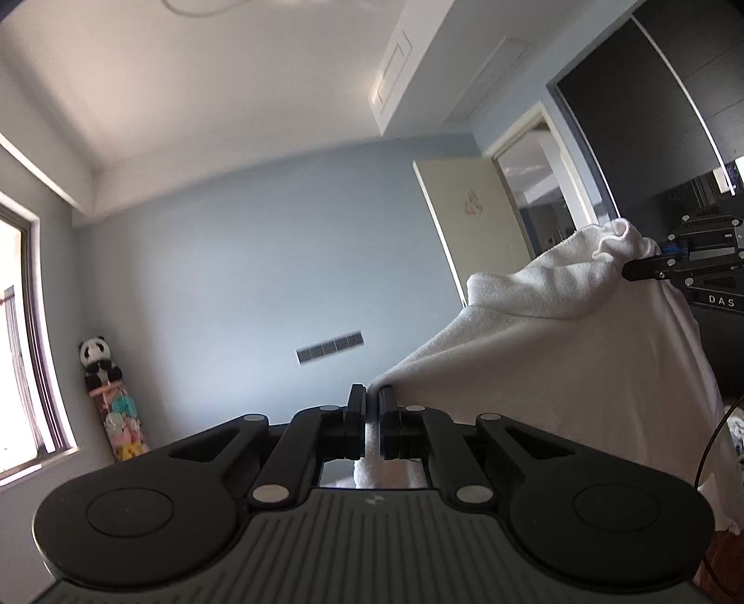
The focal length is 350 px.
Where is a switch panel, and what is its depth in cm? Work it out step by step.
Pixel: (329, 348)
Endpoints: (297, 357), (362, 336)
Size in the image = sqrt((362 - 297)^2 + (357 - 336)^2) = 68 px
True size ≈ 45.3 cm
Distance from the camera = focal length * true size / size in the image = 350 * 45.3 / 68 = 233.2 cm
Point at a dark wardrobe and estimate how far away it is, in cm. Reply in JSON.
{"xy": [641, 116], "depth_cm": 130.5}
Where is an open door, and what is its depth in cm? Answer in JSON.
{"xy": [470, 213], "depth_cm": 248.2}
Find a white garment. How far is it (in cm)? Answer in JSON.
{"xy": [572, 367], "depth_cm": 16.4}
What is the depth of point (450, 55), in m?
1.701
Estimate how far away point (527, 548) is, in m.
0.044
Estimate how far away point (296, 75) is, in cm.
191.0
